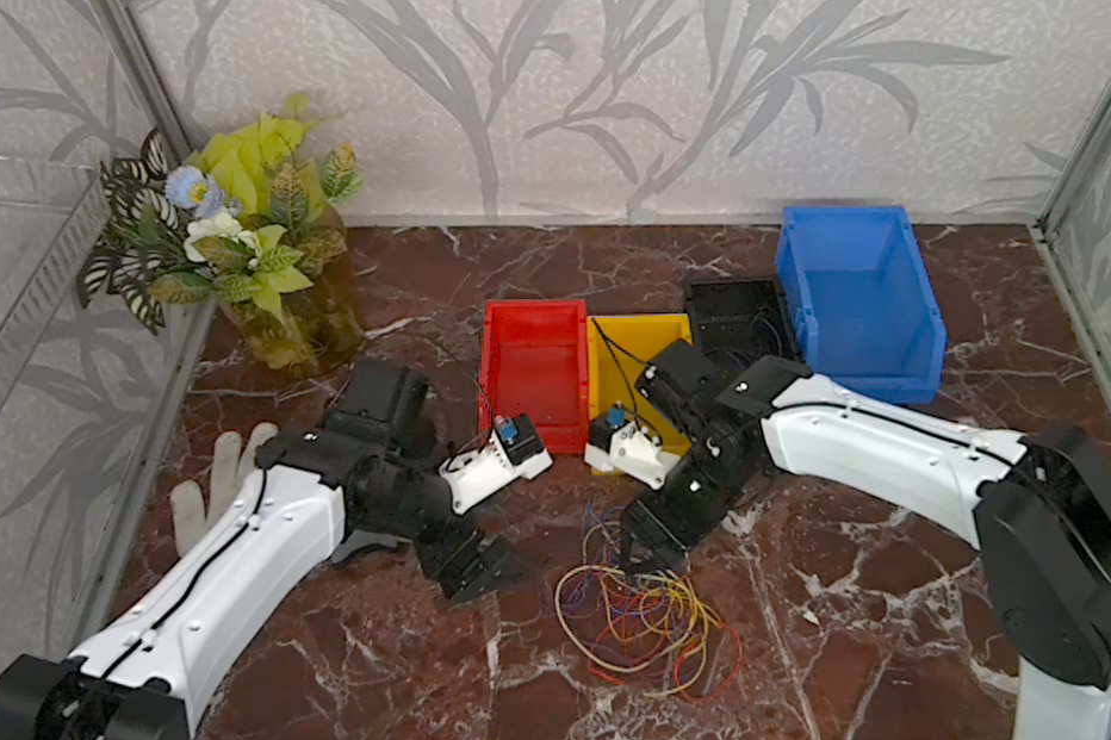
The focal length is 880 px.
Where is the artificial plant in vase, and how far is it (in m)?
(243, 222), 0.914 m
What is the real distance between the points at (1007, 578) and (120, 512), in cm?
93.7
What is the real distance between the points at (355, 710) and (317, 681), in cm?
5.0
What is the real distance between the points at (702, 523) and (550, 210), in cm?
60.3
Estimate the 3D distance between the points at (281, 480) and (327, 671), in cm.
36.8
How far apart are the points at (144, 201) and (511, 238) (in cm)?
46.8
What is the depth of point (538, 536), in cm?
93.8
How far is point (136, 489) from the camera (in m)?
1.02
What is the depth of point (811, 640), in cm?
86.8
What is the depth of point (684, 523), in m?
0.78
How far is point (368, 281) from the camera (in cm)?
117.3
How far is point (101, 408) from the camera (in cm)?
100.8
